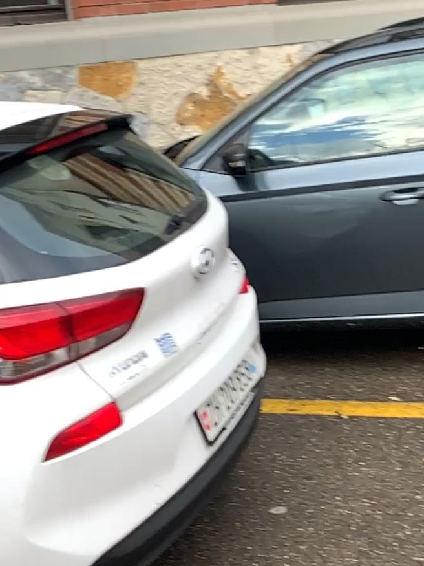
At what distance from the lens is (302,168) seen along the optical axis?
15.7ft

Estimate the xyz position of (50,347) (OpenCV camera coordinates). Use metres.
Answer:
(-0.38, 0.15, 2.42)

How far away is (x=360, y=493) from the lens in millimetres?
3509

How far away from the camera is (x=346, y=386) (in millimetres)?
4471

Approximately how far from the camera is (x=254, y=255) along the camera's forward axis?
4438mm

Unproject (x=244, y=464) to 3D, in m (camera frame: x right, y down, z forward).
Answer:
(0.12, 0.66, 3.80)

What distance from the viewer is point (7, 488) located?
2.36 meters

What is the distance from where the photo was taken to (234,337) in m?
3.11

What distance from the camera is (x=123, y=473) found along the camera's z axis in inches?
99.5

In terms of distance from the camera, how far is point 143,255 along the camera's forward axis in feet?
8.64

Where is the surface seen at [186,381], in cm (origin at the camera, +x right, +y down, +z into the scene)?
(-7, 26, 276)

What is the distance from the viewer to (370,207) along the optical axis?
167 inches
